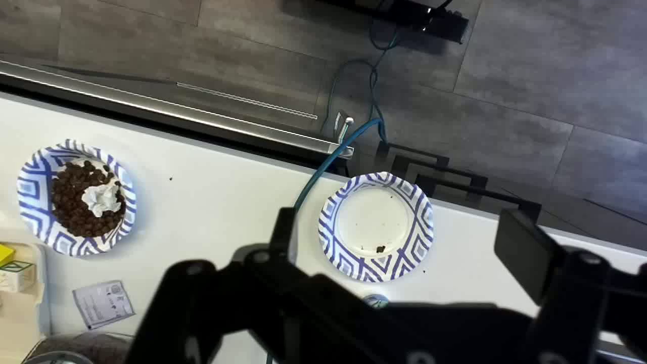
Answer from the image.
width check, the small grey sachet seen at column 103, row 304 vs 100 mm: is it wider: no
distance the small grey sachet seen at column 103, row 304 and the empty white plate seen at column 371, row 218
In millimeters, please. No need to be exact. approximately 411 mm
